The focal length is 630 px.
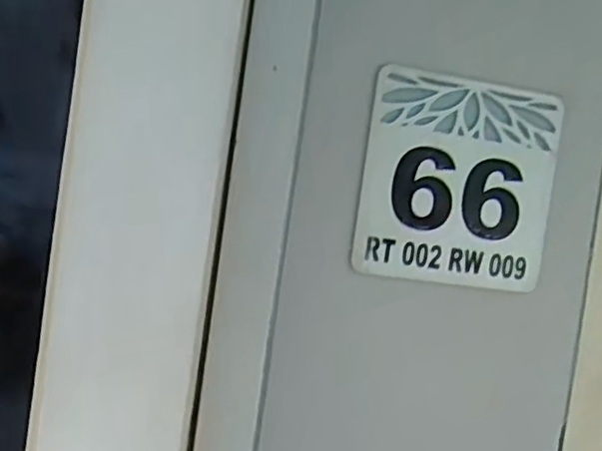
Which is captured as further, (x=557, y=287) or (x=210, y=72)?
(x=557, y=287)

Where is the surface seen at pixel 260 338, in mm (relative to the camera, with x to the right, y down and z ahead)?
(-29, 79, 438)

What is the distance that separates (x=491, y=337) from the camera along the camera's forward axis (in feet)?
1.645

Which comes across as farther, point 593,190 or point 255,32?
point 593,190

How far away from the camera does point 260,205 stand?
43.2cm

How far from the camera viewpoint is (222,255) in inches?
16.95

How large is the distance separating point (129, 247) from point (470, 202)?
0.251 m

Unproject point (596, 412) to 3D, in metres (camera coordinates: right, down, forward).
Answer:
(0.238, 0.151, 0.505)

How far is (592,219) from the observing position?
0.493 m

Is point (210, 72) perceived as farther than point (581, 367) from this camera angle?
No

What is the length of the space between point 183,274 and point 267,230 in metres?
0.106

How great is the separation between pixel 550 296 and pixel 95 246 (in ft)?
1.116

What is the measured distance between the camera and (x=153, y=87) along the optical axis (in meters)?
0.330

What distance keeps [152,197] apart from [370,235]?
0.559 ft

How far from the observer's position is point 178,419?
0.338 meters

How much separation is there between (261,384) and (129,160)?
19.0 centimetres

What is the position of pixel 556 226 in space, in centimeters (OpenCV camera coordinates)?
(19.6, 0.1, 48.2)

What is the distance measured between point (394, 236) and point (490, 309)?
0.364 ft

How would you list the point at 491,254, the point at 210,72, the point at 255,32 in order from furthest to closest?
the point at 491,254 → the point at 255,32 → the point at 210,72

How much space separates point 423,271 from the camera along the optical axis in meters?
0.458

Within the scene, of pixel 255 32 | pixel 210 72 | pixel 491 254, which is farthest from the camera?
pixel 491 254

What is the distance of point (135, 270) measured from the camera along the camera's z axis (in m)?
0.340

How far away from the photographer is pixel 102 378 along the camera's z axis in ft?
1.106
